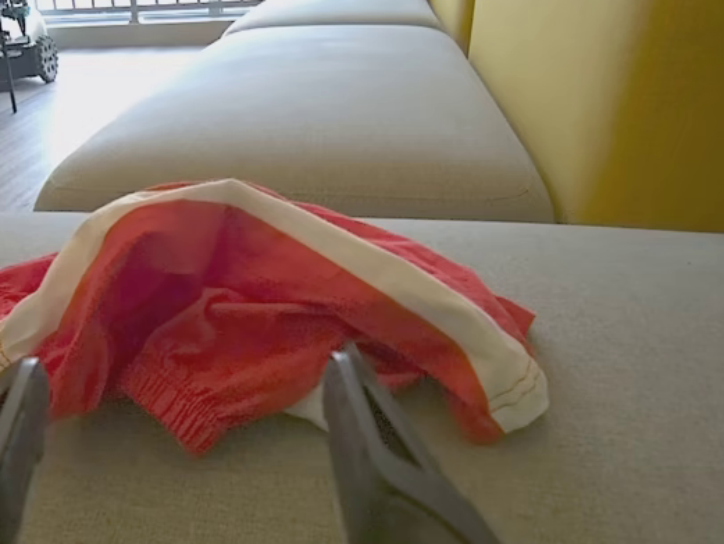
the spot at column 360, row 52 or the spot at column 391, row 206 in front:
The spot at column 391, row 206.
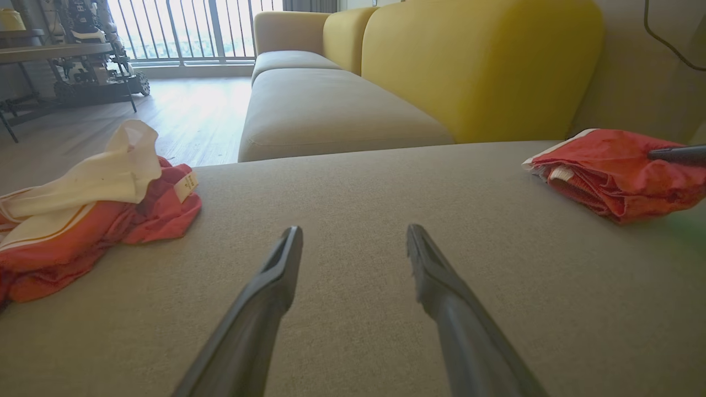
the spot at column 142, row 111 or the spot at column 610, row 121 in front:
The spot at column 610, row 121.
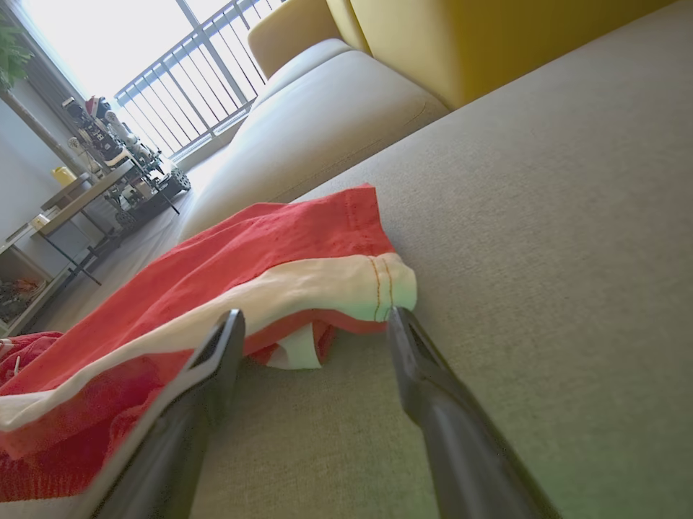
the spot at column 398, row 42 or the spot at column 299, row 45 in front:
The spot at column 398, row 42.
